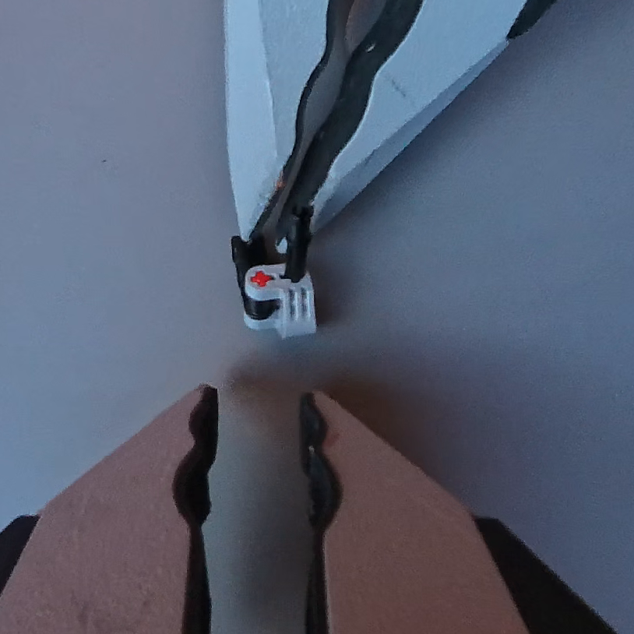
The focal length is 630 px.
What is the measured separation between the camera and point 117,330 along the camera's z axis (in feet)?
0.52

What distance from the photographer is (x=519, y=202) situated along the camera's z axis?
19.5cm

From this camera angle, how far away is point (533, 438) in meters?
0.17

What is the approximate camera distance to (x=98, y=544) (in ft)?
0.27

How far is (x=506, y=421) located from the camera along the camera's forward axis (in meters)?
0.17

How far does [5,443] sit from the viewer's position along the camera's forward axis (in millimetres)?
144
